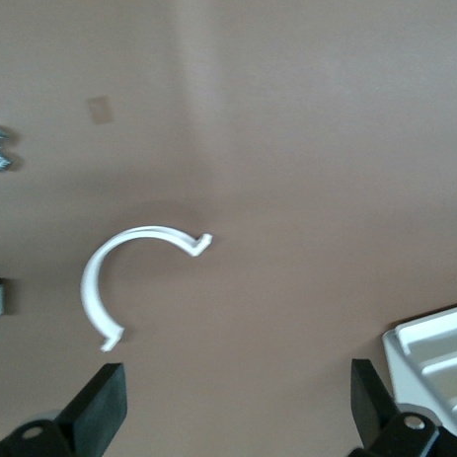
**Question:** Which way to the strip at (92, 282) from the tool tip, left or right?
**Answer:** left

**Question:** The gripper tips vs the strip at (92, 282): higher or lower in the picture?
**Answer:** lower

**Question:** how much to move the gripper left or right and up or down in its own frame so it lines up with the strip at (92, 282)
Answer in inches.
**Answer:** left: 8.1 in / down: 1.5 in

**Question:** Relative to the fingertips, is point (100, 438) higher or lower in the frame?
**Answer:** lower

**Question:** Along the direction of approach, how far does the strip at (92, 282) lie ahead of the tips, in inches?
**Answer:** 12.1 in

